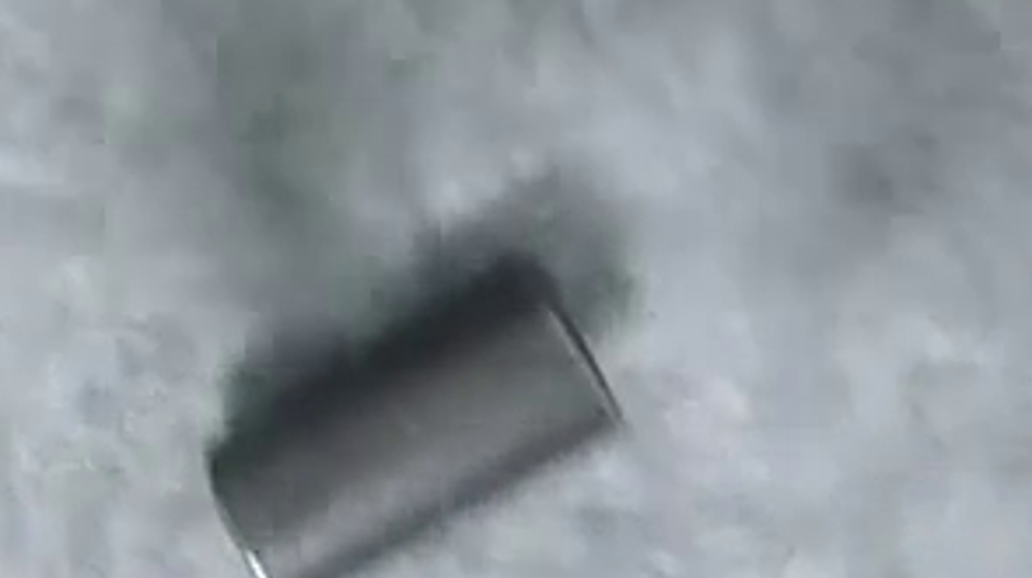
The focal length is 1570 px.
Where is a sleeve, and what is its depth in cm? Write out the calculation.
Position in the image: (407, 429)
Endpoints: (222, 512), (573, 316)
Apparent span = √((573 − 222)² + (512 − 316)²) = 402 px
Real span ≈ 3.5 cm
Distance = focal length × real span ÷ apparent span = 1570 × 3.5 ÷ 402 = 13.7 cm
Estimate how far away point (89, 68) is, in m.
0.13
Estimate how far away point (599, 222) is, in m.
0.14
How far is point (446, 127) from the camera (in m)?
0.14
